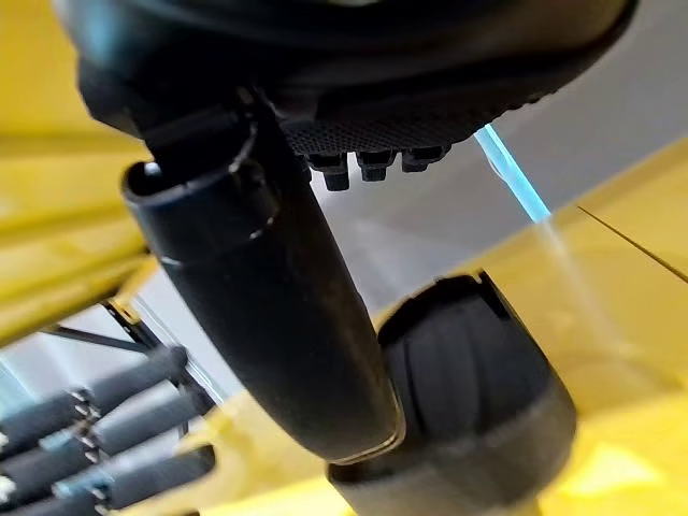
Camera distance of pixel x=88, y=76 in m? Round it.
0.05
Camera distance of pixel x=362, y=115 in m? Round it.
0.06
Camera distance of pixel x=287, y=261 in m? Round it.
0.06
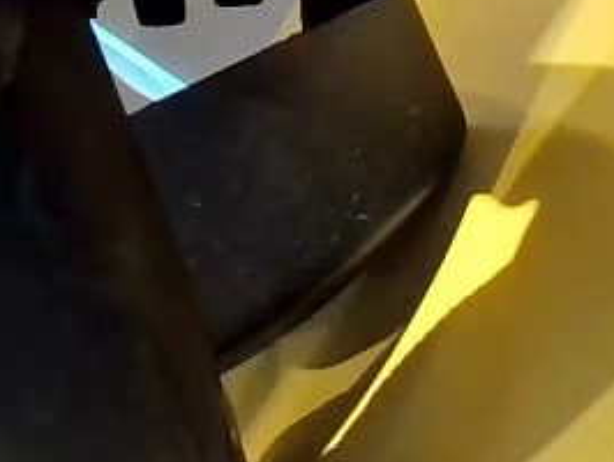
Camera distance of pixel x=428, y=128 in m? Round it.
0.12
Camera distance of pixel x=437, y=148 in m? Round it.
0.12
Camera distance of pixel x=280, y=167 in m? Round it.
0.10
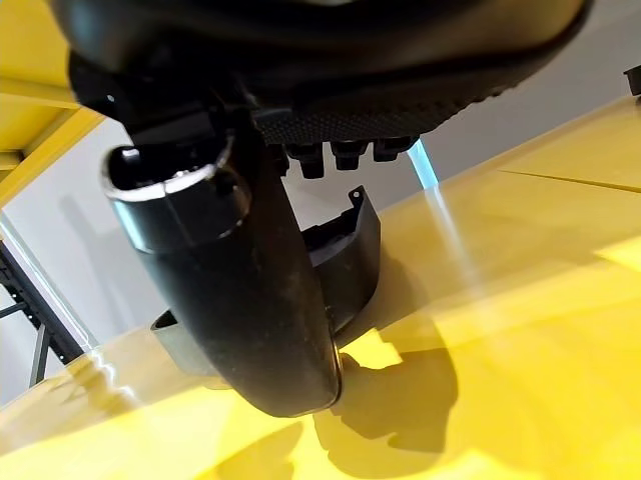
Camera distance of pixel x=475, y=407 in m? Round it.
0.09
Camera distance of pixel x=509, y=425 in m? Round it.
0.08
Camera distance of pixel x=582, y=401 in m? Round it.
0.08
